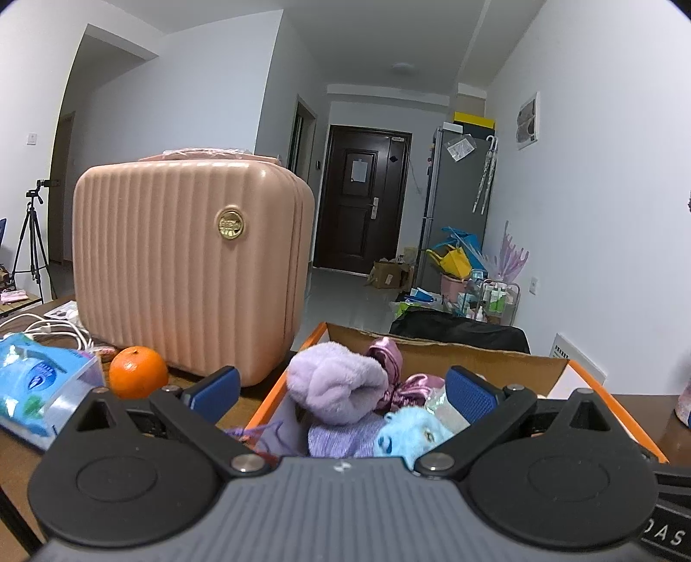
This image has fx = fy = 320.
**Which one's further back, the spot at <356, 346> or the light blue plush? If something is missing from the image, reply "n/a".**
The spot at <356, 346>.

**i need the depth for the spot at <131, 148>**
~2.47 m.

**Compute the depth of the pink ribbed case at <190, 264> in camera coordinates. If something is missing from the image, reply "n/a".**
~0.29 m.

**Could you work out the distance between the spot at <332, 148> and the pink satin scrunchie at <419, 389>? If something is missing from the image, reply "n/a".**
~4.59 m.

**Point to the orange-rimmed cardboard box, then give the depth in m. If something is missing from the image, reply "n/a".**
<436, 352>, 0.37 m

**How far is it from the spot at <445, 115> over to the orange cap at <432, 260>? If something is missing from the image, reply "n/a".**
n/a

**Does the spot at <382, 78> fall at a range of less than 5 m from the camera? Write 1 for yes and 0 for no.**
1

